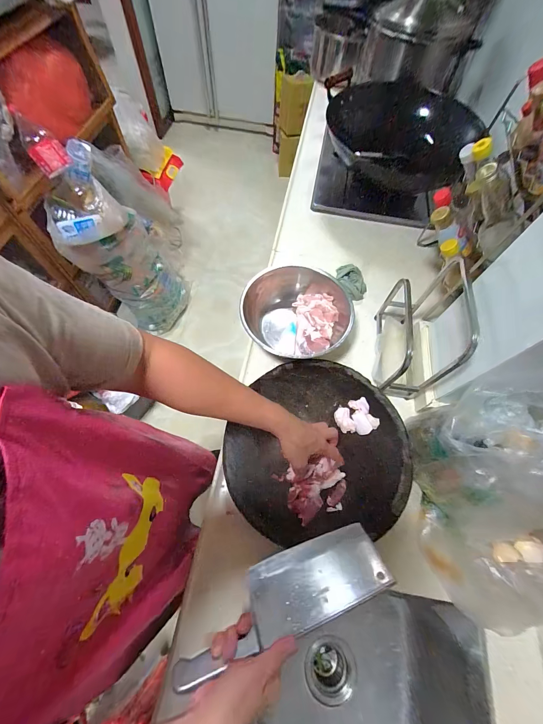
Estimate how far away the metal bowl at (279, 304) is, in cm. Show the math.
Edge pixels: (239, 312), (354, 312)
Real span ≈ 28.6 cm
Apparent span = 354 - 239 = 115 px
Focal length ≈ 280 px
Distance from the camera = focal length * real span / apparent span = 280 * 28.6 / 115 = 69.6 cm
